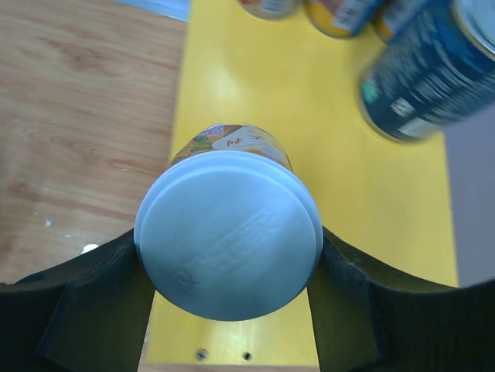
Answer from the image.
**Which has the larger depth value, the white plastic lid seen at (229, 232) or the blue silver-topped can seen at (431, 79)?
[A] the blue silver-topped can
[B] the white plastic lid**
A

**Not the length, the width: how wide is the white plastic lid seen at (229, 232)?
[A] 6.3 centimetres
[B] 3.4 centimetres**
A

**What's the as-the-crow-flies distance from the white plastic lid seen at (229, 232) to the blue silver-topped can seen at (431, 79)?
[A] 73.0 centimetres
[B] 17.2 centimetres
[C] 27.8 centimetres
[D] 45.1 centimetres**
B

